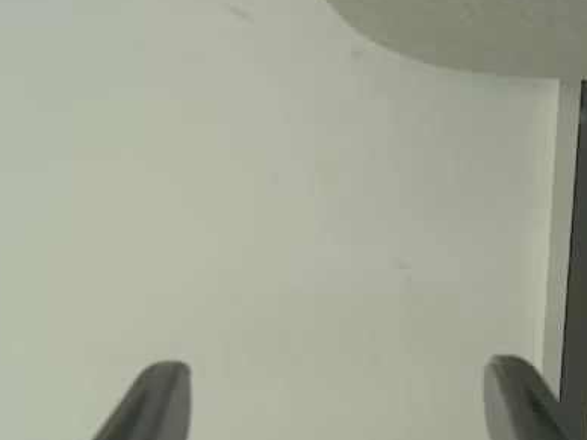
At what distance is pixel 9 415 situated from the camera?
60.7 cm

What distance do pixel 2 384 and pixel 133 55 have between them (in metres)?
0.28

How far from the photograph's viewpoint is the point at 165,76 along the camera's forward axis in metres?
0.57

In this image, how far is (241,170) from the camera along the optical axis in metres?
0.60

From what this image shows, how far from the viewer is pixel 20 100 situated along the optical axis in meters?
0.56

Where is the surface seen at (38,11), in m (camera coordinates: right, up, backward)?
(-0.175, 0.143, -0.552)

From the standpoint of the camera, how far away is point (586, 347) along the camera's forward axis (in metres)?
0.71

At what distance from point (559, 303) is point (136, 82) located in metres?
0.42

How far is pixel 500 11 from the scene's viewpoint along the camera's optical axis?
0.32 m

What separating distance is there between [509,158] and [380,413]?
257mm

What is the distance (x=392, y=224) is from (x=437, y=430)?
21.0cm

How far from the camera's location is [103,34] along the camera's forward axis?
0.56m

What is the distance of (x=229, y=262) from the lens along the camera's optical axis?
61.4 centimetres

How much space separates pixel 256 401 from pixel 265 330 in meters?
0.07

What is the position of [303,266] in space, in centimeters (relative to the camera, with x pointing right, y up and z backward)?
(1.0, -4.0, -62.6)

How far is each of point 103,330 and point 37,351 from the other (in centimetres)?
5.3

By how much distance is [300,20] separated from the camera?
58.4cm

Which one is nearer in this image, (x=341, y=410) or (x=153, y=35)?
(x=153, y=35)

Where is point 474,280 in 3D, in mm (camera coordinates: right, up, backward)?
(164, -54, -661)
